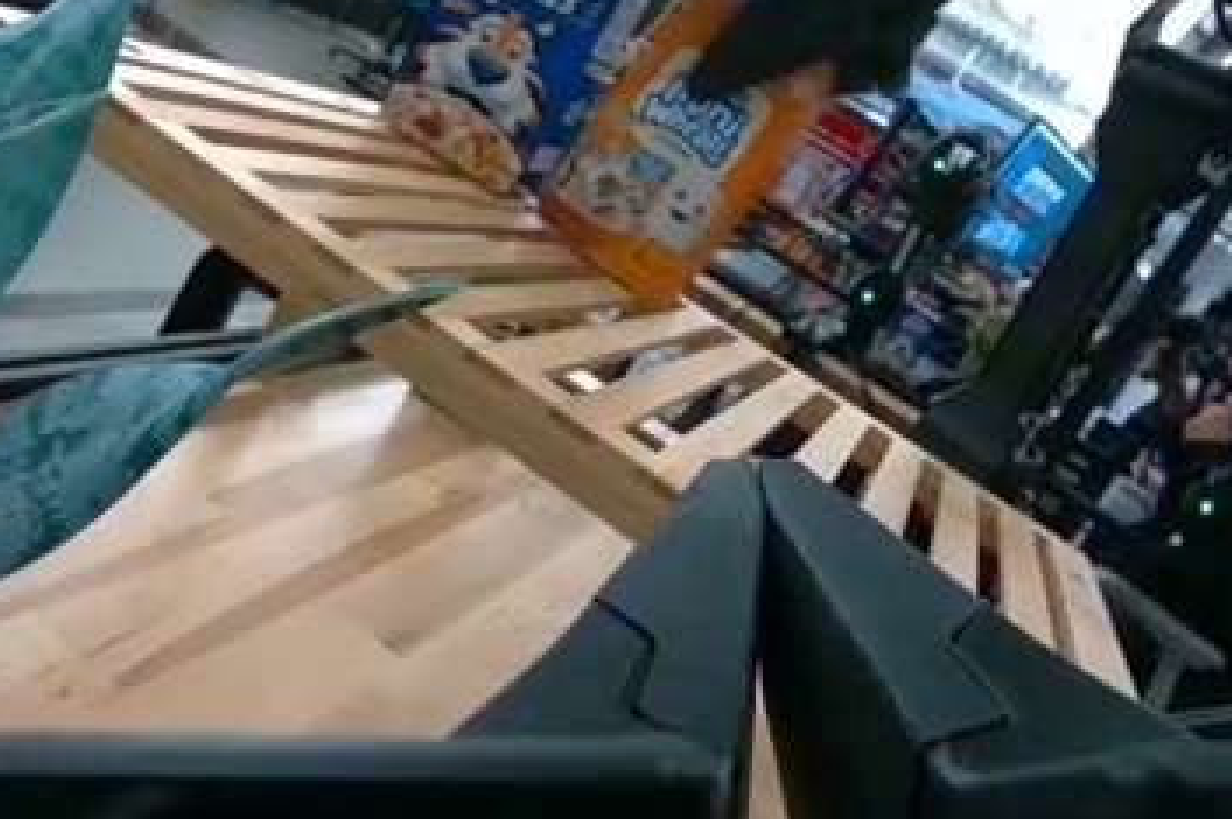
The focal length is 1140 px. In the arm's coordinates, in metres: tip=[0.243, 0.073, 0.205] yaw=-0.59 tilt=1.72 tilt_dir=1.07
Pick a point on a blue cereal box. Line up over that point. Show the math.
Blue cereal box: pixel (488, 29)
Going straight down, the gripper lands: below the image
Offset right in the image ~ -0.115 m
Offset up in the image ~ 0.413 m
Image right, in the arm's axes = (cos(yaw), sin(yaw)) = (cos(-0.59), sin(-0.59)) = (0.831, -0.556)
Image up, in the arm's axes = (-sin(yaw), cos(yaw)) = (0.556, 0.831)
Move = offset right * image right + offset up * image up = -0.115 * (0.831, -0.556) + 0.413 * (0.556, 0.831) = (0.134, 0.407) m
New position = tip + move = (0.243, 0.073) + (0.134, 0.407) = (0.377, 0.480) m
Distance to move = sqrt(0.134**2 + 0.407**2) = 0.428 m
Lined up already (within 0.02 m)? 0.428 >= 0.02, so no
